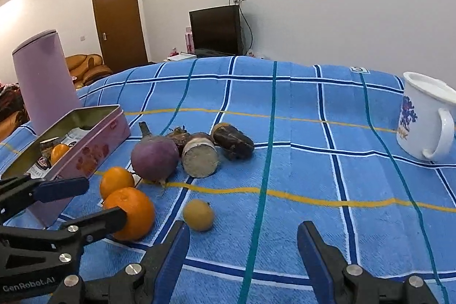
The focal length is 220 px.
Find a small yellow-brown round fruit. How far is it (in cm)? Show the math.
Location: (198, 214)
Opposite edges: (187, 202), (210, 228)
Size in the image = sqrt((210 - 187)^2 + (228 - 202)^2) = 35 px
Real size ≈ 2.7 cm
Depth = focal length * real size / size in the image = 220 * 2.7 / 35 = 17.0 cm
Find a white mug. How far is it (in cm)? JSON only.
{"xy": [431, 105], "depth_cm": 18.3}
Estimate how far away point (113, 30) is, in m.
3.075
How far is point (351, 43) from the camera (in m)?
1.019
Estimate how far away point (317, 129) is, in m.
0.288
